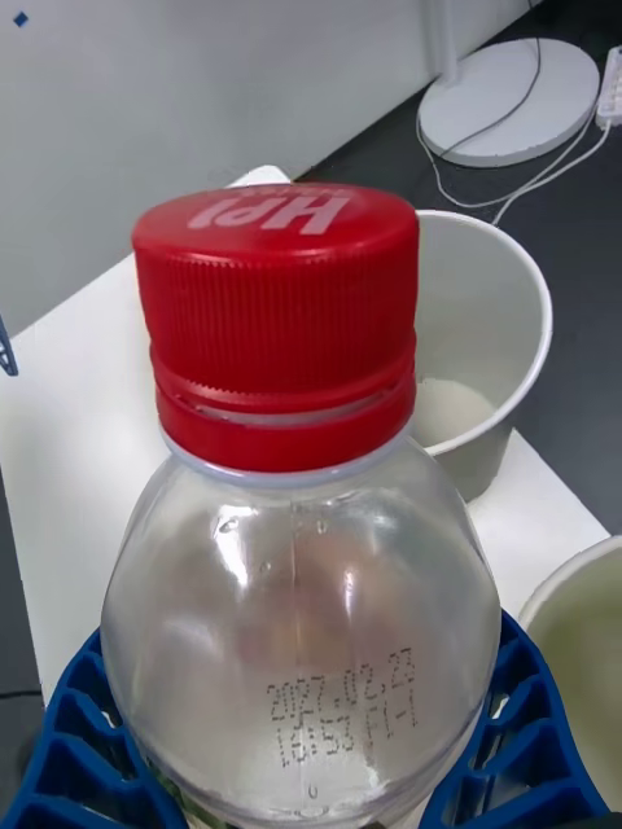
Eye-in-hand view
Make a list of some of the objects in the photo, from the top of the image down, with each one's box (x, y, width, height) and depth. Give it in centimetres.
- white round lamp base: [420, 39, 180, 128]; 177.1 cm
- white bucket: [412, 211, 140, 289]; 44.9 cm

